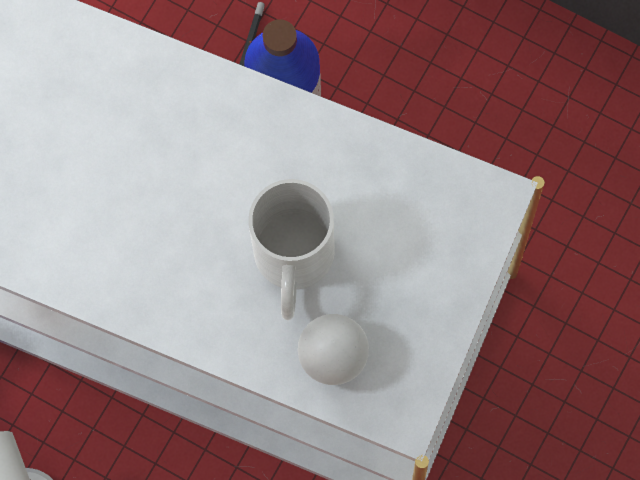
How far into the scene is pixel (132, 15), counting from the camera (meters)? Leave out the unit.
2.04
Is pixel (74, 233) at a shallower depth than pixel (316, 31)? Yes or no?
yes
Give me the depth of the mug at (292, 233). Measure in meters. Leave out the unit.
1.67
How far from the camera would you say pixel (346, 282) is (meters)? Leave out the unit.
1.66
